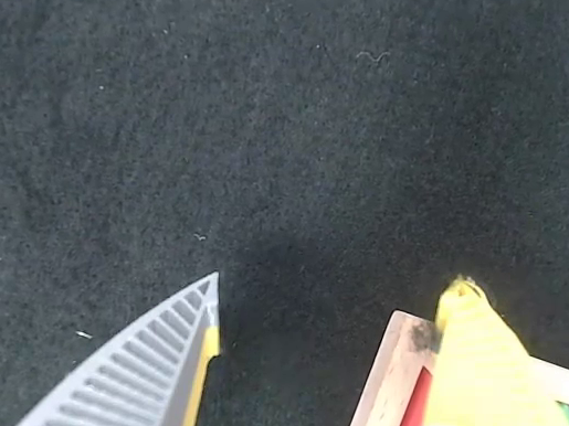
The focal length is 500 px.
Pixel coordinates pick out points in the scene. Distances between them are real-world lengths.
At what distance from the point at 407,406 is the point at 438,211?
0.060 metres

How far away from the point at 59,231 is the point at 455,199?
11.7 cm

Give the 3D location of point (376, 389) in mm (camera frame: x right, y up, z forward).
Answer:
(28, -53, 154)

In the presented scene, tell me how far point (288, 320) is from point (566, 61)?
116mm

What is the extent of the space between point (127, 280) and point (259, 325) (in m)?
0.041

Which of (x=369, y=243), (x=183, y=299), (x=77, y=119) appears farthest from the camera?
(x=369, y=243)

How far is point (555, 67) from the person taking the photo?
15.9 centimetres

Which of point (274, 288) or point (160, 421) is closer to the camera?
point (160, 421)

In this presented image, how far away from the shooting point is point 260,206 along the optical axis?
0.147 metres

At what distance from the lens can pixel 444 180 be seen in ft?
0.519

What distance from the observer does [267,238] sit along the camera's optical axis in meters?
0.148

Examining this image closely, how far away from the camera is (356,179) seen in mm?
153

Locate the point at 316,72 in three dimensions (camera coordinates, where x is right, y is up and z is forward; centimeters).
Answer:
(0.9, 4.1, 14.7)

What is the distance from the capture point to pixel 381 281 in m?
0.156

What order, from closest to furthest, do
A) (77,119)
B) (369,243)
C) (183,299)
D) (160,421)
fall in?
(160,421) → (183,299) → (77,119) → (369,243)

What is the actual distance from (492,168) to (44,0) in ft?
0.452

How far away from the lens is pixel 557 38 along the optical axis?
6.25 inches

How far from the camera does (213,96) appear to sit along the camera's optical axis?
0.465 ft

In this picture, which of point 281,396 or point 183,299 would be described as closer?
point 183,299

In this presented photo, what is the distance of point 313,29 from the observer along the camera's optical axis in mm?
146

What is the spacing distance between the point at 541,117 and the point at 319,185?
0.072 metres

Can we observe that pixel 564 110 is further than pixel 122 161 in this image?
Yes

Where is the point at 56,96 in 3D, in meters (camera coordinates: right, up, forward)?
(-0.061, 0.031, 0.132)
